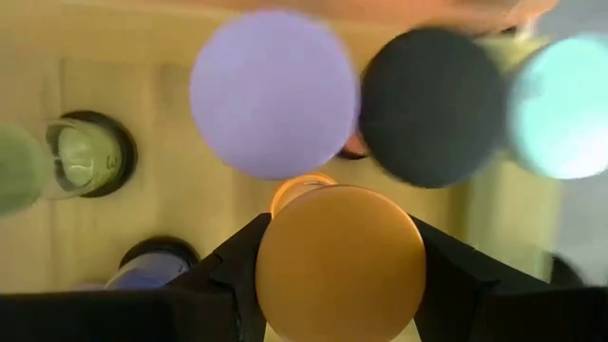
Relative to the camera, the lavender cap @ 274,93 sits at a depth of 3.1 inches.
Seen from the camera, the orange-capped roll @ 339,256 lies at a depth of 2.9 inches.
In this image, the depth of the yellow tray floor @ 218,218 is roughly 7.1 inches.
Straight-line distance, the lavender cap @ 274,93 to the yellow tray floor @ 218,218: 4.8 inches.
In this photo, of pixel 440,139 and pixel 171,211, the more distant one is pixel 171,211.
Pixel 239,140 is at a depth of 3.1 inches.
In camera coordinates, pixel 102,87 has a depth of 6.5 inches.
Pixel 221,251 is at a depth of 2.9 inches.
